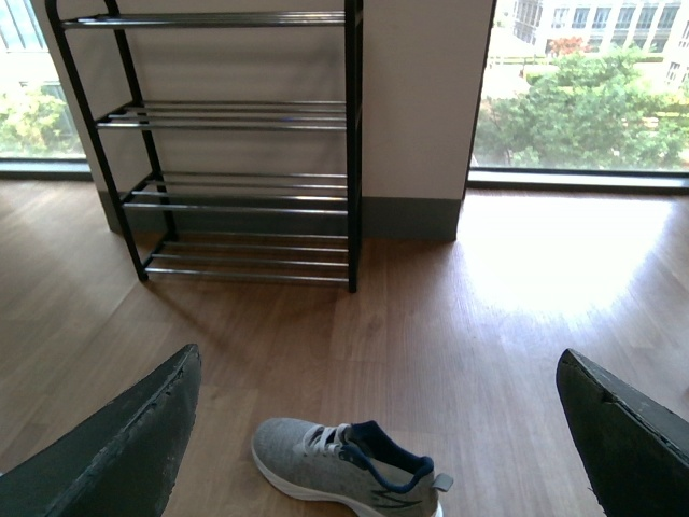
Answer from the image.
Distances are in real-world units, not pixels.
> From the point at <240, 455>, how far is the point at <204, 365>? Answer in a sentence.
That's roughly 19.7 cm.
> please estimate depth for the point at <240, 455>
Answer in a sentence.
I'd say 62.5 cm.
> Kindly provide the distance between the point at <224, 273> and the point at <566, 254>. Tell me briefly.
Somewhere around 84.5 cm.
> hey which is further back, the point at <32, 137> or the point at <566, 254>
Answer in a sentence.
The point at <32, 137> is the more distant one.
> Let me know the depth of the point at <224, 273>. Tell me briefly.
Approximately 99.7 cm.
> Compute the depth of the point at <585, 349> in camera coordinates. Tell me briefly.
79.8 cm, roughly.
